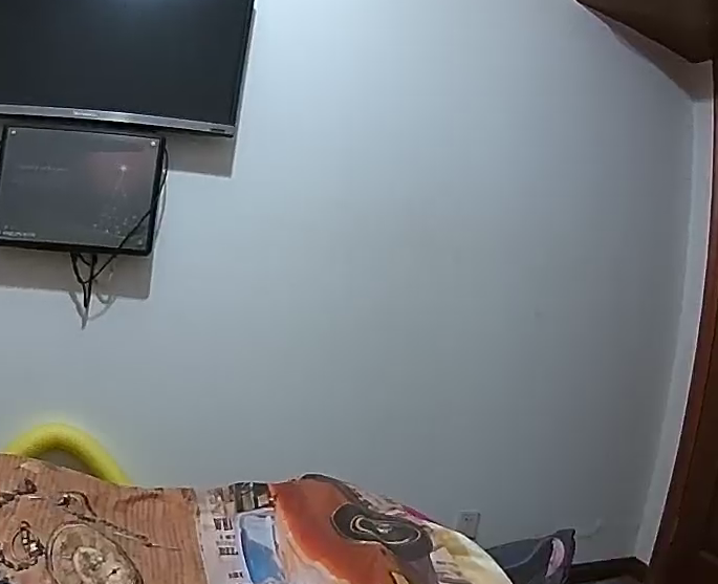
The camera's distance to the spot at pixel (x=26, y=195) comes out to 4.4 feet.
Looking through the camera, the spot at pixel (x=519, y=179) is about 6.3 feet away.
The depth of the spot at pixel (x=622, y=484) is 7.1 feet.
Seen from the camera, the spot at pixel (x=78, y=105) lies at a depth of 4.5 feet.
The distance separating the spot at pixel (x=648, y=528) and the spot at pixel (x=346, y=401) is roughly 4.5 feet.
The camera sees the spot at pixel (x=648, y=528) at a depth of 7.1 feet.
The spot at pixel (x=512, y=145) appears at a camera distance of 6.3 feet.
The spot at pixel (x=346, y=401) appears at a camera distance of 5.7 feet.
